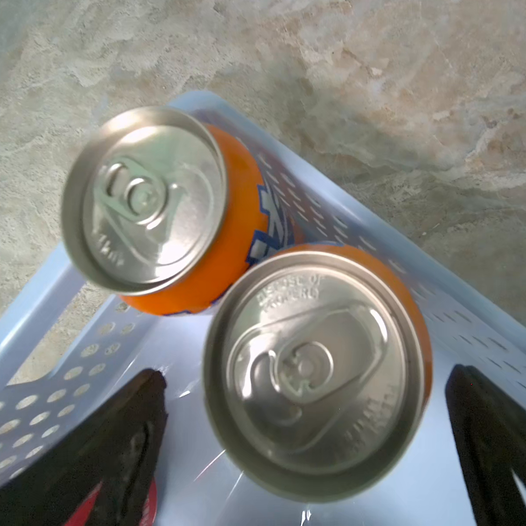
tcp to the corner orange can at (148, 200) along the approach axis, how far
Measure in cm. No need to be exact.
3 centimeters
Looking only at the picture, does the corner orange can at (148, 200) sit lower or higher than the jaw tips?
Higher
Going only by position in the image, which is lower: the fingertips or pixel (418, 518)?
Pixel (418, 518)
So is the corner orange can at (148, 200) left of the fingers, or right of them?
Left
